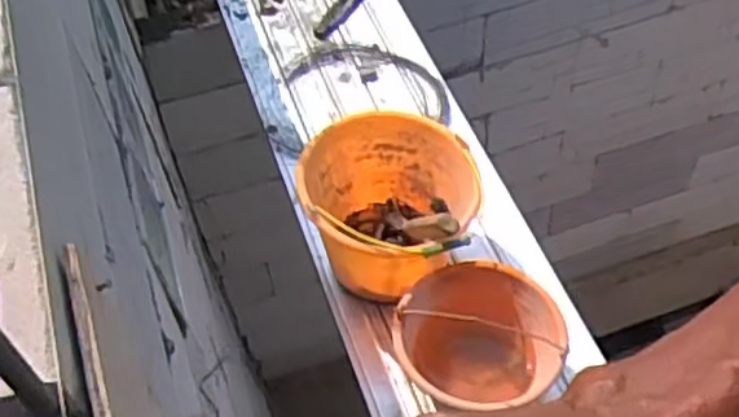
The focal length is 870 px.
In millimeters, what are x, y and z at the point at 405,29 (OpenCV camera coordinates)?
(91, -447, 2168)

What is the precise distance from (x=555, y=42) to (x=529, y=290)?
4.206ft

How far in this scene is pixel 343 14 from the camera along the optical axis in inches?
79.20

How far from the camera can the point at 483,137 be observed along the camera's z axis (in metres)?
2.62

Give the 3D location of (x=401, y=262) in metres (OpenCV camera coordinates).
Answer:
(0.050, 0.082, 1.328)

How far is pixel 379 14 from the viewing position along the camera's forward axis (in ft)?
6.87

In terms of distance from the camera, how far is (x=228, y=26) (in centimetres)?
208.1

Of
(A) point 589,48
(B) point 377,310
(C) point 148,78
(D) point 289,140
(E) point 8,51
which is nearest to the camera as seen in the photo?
(E) point 8,51

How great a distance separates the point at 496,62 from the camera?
2410mm

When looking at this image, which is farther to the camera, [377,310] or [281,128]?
[281,128]

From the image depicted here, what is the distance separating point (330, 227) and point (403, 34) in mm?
952

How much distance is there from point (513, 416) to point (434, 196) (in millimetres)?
1250

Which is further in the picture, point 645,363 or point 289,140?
point 289,140

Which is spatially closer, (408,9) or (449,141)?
(449,141)

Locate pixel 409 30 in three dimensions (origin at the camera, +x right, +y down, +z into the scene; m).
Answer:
(0.101, -0.446, 2.179)

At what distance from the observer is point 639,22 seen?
253.2cm

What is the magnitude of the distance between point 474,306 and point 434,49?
1078 mm

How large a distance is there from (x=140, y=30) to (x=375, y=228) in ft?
2.80

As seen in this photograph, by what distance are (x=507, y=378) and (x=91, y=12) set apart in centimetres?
82.3

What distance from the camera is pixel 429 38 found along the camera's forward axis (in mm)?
2231

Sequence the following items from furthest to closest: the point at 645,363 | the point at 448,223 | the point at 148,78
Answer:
1. the point at 148,78
2. the point at 448,223
3. the point at 645,363

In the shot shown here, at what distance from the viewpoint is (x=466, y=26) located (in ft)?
7.40

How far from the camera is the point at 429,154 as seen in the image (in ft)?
5.07
